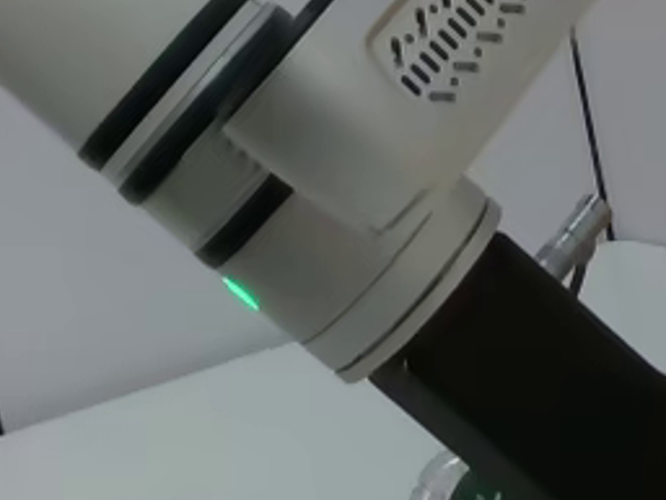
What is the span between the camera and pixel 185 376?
941 millimetres

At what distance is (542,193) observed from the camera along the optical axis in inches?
39.35

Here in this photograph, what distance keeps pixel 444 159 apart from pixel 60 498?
0.486 m

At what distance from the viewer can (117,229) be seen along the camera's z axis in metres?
0.916

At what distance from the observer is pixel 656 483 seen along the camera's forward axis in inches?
14.56

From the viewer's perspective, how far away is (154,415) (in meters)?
0.873

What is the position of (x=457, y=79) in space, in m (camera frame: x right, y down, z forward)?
(0.026, -0.036, 0.328)

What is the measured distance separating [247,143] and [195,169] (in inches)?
0.83

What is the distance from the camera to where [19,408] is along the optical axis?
0.913 meters

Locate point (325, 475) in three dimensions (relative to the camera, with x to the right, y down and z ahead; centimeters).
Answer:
(-0.4, 10.4, 71.7)

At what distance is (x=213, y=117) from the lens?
1.114ft

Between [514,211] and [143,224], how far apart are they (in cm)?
23.8

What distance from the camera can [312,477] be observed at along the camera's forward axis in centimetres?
71.8

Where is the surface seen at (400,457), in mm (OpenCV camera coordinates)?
(31, 95, 717)

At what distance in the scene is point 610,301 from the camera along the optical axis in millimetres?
882

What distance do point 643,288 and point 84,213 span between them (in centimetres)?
32.3

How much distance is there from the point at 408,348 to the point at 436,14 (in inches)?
3.14
